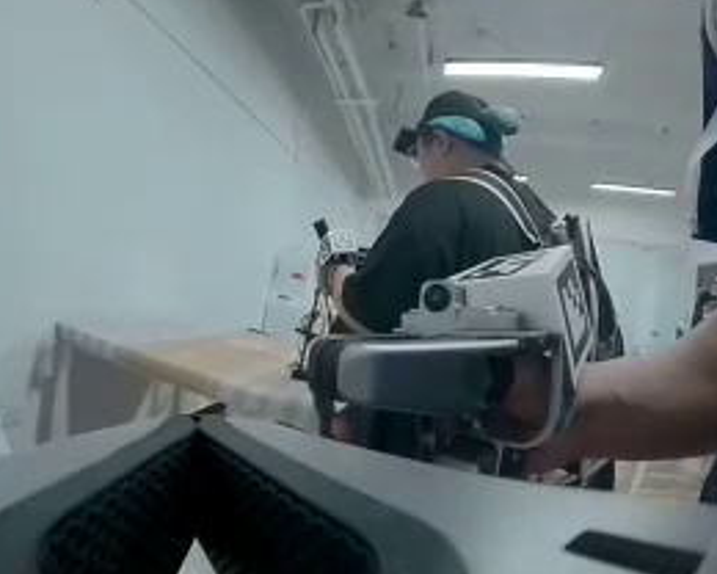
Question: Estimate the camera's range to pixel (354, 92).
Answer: About 3.39 meters.

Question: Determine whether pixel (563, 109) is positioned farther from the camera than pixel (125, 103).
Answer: Yes.

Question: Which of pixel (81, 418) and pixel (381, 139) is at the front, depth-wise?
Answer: Pixel (81, 418).

